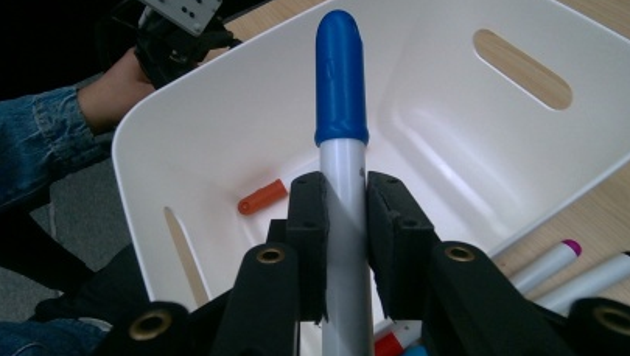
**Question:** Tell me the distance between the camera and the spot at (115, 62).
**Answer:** 0.342 metres or so.

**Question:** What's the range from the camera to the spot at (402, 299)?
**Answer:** Somewhere near 0.076 metres.

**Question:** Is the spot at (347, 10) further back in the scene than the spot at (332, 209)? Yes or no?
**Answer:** yes

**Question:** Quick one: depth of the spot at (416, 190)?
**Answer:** Close to 0.294 metres.

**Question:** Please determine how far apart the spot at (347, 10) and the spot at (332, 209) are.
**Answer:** The distance is about 0.183 metres.

